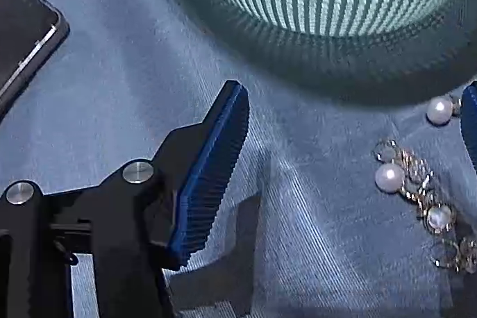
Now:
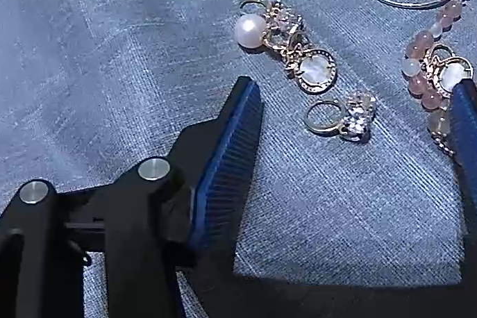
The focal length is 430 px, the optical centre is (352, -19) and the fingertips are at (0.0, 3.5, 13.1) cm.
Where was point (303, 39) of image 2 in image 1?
[433, 191]
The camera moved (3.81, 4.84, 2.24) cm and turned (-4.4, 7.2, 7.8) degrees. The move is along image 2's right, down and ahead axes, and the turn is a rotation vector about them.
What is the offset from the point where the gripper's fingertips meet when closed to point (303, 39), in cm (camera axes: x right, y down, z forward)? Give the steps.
Same point in image 1: (433, 191)
Lens distortion: too large to triangulate
Depth ≈ 14.5 cm
Right of the camera = (x − centre x) × depth / focal length = (303 − 352) × 14.5 / 430 = -1.7 cm
Down from the camera = (y − centre y) × depth / focal length = (39 − (-19)) × 14.5 / 430 = 2.0 cm
Offset = (right, down, depth) − fingertips = (-1.7, 2.0, 14.5) − (0.0, 3.5, 13.1) = (-1.7, -1.5, 1.4) cm
Would closing now pinch that exact spot? no
